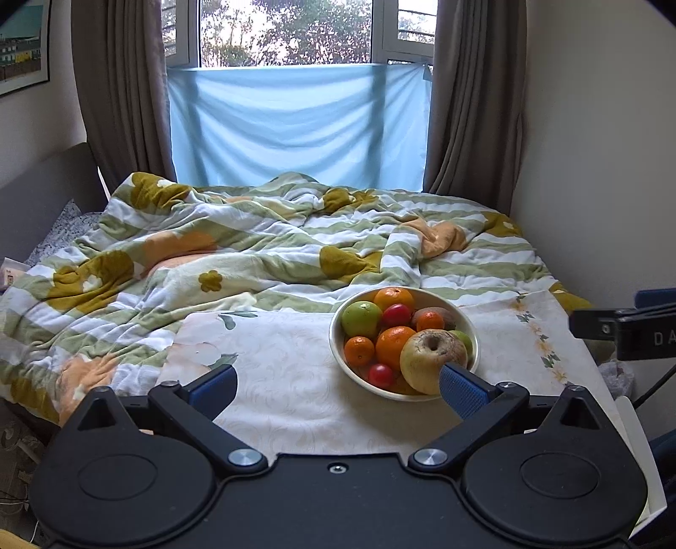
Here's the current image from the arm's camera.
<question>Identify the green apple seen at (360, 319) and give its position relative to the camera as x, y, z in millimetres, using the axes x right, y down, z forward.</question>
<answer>(27, 30, 387)</answer>
